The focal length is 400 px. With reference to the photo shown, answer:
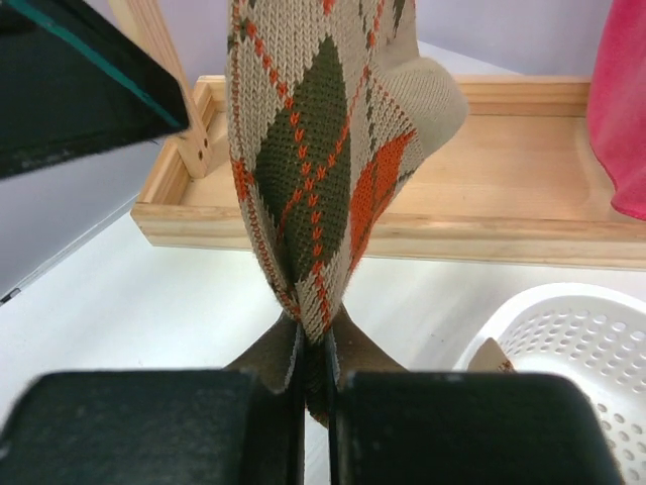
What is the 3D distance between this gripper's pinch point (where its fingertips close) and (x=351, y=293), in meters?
0.23

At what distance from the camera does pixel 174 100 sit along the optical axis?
0.303ft

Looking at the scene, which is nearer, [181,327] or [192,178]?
[181,327]

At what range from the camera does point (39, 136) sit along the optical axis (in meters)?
0.07

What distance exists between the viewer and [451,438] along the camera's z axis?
3.1 cm

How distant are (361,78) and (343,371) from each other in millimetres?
70

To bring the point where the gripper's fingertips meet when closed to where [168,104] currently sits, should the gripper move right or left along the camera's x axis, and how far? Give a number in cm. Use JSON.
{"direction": "left", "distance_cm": 3.4}

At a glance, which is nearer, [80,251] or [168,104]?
[168,104]

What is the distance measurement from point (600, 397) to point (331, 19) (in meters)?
0.34

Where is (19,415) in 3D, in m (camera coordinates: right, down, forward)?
(-0.025, 0.014, 0.032)

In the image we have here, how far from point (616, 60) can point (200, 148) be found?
445mm

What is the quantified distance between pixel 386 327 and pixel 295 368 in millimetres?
279

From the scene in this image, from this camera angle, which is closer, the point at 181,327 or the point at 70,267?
the point at 181,327

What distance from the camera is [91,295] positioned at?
388mm

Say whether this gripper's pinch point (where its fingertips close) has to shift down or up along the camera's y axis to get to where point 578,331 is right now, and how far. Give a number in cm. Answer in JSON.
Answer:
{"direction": "down", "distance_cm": 4.4}

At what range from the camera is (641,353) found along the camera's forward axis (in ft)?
0.88

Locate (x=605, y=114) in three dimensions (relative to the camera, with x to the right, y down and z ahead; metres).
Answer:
(0.295, -0.134, 0.405)

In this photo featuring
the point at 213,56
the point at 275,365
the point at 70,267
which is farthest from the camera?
the point at 213,56

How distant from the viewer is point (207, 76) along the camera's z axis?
51.3cm

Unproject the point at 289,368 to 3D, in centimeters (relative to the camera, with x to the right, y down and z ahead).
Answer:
(-0.6, 2.5, 7.8)

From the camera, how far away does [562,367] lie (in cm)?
31.0

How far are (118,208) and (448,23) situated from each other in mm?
543

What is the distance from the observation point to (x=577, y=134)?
0.47 m

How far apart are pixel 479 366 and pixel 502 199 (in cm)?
24.8

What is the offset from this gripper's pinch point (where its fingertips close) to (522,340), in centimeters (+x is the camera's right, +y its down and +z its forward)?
(15.3, 5.2, 14.5)

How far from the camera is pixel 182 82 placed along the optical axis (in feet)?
1.31

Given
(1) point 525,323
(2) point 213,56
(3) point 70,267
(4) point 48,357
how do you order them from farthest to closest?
(2) point 213,56
(3) point 70,267
(4) point 48,357
(1) point 525,323
